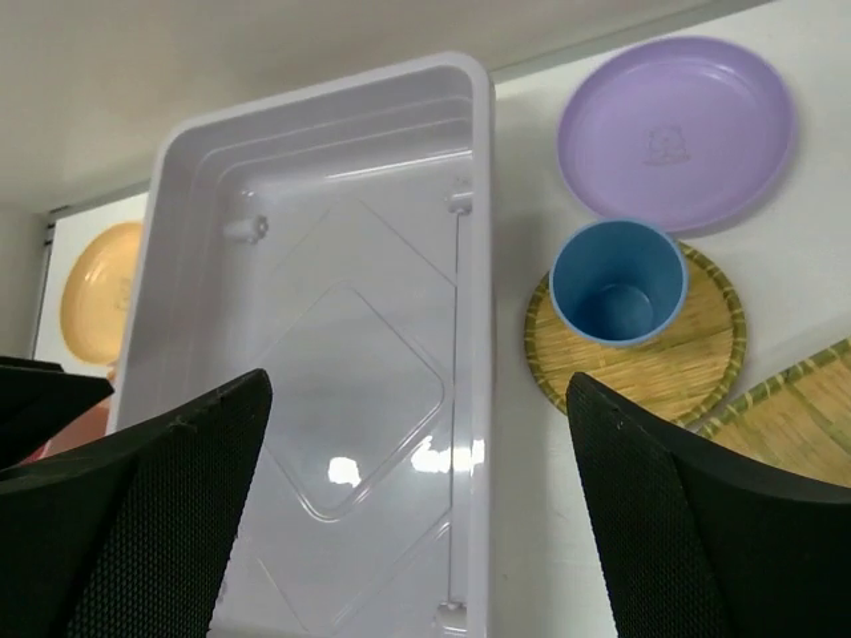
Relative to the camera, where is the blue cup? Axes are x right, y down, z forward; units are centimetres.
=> [15.5, -3.4, 44.4]
